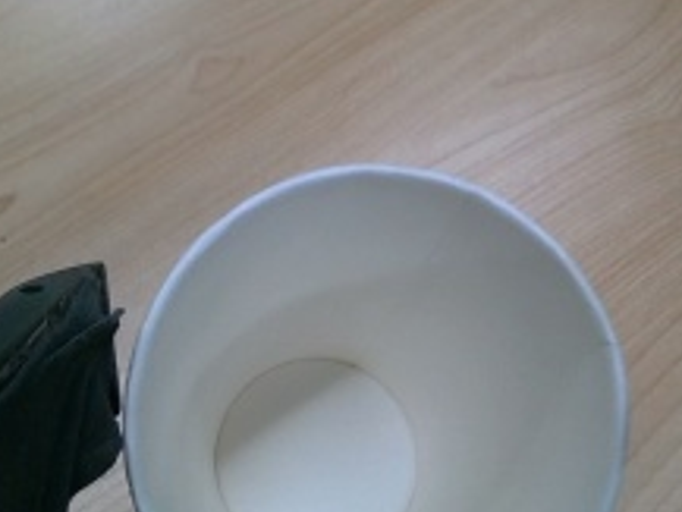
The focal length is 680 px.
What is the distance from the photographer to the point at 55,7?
0.224 metres

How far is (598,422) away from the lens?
0.326ft

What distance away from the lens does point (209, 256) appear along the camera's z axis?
3.69 inches

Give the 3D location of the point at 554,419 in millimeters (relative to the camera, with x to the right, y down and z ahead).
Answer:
(32, 25, 102)

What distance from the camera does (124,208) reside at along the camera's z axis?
200 millimetres

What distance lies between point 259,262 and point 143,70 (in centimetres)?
13.7

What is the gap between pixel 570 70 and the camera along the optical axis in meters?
0.246

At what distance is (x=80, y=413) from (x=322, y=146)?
152mm

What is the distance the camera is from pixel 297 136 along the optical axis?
0.218 m

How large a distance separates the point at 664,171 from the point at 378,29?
110 mm

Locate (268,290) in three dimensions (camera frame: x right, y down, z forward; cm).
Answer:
(-1.3, 0.6, 11.9)

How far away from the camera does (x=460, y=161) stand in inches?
8.81

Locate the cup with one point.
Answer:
(369, 381)

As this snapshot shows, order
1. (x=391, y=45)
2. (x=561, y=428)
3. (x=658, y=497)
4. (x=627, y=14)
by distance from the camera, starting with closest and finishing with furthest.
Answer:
1. (x=561, y=428)
2. (x=658, y=497)
3. (x=391, y=45)
4. (x=627, y=14)

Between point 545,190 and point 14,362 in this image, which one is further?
point 545,190

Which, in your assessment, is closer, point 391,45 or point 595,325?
point 595,325

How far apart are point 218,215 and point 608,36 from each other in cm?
16.1

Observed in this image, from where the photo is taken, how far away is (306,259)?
11.5 centimetres
